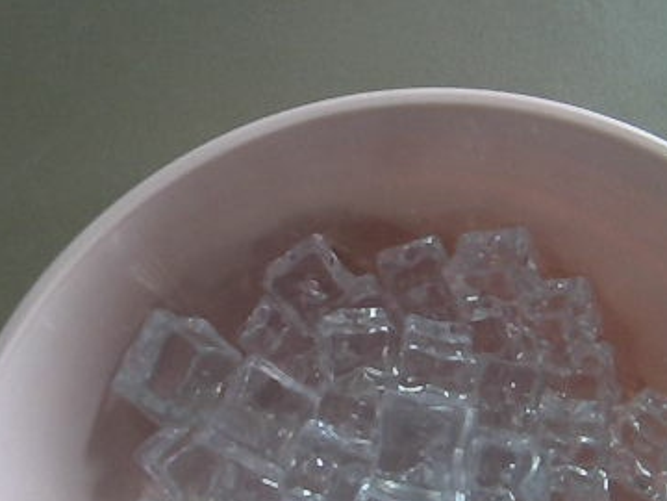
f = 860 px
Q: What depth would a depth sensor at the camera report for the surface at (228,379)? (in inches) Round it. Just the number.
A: 9
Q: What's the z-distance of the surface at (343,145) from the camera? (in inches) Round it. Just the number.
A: 7
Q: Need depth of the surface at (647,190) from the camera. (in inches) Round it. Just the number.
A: 7
